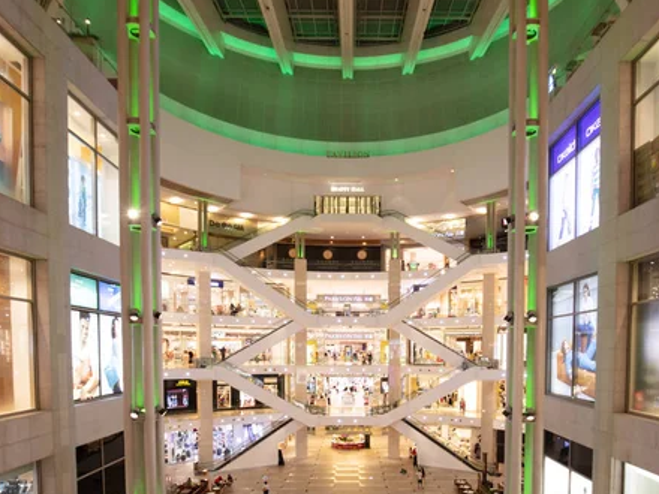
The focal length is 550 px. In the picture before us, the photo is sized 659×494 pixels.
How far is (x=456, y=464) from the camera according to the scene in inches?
1138

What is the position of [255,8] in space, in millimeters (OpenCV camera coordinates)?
(-3919, -12710, 29529)

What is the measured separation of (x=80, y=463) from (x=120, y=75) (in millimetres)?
8640

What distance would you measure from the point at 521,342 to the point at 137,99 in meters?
8.34

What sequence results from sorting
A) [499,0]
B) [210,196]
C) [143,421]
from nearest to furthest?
[143,421] → [499,0] → [210,196]

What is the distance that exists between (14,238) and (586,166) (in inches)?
488

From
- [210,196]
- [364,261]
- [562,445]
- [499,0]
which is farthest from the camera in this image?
[364,261]

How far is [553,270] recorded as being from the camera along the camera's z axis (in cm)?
1455

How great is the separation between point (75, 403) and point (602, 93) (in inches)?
538

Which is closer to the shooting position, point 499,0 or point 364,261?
point 499,0

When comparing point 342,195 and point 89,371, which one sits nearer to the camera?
point 89,371

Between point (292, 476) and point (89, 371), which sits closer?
point (89, 371)

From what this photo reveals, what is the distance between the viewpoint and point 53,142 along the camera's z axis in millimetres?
11895

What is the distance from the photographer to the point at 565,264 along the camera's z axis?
44.7ft

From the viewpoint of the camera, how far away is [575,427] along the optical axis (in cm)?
1240

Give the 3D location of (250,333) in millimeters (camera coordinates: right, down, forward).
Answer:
(-5467, 6023, 38631)

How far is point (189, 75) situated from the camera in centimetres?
3036

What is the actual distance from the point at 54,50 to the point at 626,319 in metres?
13.1

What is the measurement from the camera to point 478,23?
28.9 meters

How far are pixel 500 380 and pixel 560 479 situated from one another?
18.4 meters

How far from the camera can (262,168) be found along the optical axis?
31458 mm

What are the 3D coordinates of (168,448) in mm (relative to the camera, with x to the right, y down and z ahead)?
(-9061, 11373, 31315)

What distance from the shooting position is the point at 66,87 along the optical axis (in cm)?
1252
